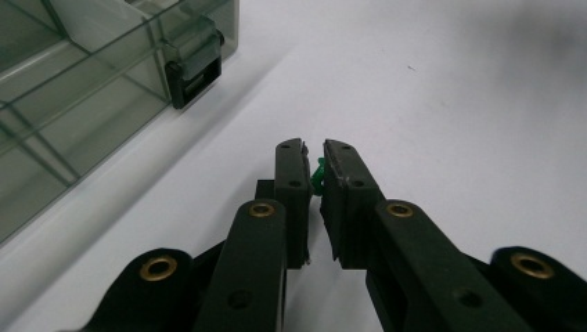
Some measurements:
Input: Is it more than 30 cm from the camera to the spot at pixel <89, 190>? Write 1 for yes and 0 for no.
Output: 0
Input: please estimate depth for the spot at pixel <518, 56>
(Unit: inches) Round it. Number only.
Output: 8
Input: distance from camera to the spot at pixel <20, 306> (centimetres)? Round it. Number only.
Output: 9
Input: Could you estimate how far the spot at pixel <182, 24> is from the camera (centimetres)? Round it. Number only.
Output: 10
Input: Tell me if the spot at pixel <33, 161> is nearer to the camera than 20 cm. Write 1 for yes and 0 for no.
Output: 1
